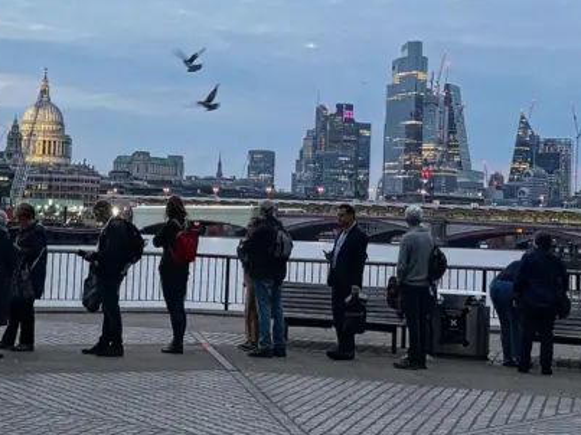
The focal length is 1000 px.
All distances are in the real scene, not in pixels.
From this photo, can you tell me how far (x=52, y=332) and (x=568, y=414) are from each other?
727 cm

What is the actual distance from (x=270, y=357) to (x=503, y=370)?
9.19ft

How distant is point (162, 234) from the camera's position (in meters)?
11.9

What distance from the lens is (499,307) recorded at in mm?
12764

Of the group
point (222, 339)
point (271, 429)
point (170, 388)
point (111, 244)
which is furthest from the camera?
point (222, 339)

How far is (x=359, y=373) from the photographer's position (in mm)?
11402

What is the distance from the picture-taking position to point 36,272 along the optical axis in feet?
38.8

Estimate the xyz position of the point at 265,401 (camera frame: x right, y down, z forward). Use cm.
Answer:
(-23, 174, 949)

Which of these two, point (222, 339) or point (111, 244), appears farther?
point (222, 339)

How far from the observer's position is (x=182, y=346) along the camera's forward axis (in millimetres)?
12297

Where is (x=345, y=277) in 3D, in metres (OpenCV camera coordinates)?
(0.66, 0.72, 12.15)

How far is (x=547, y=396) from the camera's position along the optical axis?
10495 mm

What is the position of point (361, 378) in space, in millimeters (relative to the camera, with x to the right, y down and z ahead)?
(773, 1767, 11112)

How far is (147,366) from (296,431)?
3.35 meters

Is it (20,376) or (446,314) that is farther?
(446,314)

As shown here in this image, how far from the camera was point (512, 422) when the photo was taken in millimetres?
9078

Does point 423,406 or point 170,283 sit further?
point 170,283

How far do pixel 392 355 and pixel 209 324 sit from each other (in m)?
3.59

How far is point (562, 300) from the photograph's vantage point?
39.2ft

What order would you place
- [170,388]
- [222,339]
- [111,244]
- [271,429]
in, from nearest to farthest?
[271,429], [170,388], [111,244], [222,339]

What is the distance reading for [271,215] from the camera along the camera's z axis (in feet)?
39.7

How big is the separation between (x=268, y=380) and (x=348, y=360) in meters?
1.93

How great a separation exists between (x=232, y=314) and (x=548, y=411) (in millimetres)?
8127
